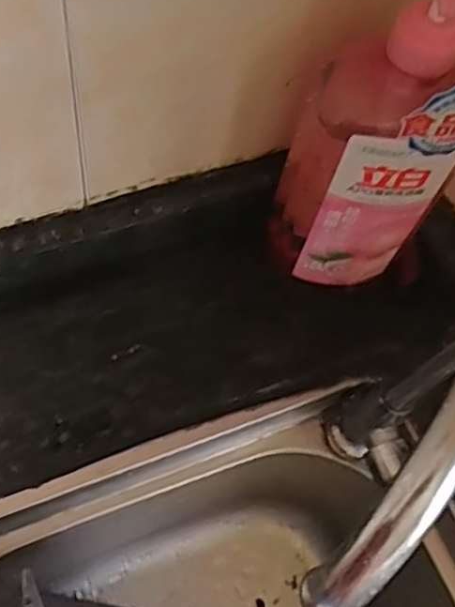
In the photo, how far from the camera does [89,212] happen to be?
0.448m

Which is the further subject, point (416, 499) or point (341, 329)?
point (341, 329)

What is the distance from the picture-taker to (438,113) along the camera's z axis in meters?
0.329

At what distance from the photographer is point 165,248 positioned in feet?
1.571

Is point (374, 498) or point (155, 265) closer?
point (155, 265)

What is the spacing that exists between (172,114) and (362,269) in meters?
0.171

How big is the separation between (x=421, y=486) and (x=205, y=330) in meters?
0.258

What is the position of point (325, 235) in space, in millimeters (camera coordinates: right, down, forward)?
(62, -43, 431)

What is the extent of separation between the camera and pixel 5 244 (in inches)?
16.91

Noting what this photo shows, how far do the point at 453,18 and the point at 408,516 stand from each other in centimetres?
22.3

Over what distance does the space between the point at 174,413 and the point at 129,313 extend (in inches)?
2.93

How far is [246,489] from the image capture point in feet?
1.916

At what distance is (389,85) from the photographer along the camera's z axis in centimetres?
35.6

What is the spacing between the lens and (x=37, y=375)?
0.440 metres

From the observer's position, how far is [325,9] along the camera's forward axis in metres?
0.369

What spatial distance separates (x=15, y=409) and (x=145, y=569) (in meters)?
0.223

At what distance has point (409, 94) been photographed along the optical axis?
345mm

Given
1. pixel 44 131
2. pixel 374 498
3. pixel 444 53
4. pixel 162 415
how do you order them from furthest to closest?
pixel 374 498 → pixel 162 415 → pixel 44 131 → pixel 444 53

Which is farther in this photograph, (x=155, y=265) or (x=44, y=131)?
(x=155, y=265)

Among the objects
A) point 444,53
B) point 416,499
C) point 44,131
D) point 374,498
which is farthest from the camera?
point 374,498

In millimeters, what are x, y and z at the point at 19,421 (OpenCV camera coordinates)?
(-132, 75, 429)

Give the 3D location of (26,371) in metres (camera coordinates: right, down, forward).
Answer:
(-0.132, 0.044, 0.440)

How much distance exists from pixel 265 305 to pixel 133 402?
0.117 m
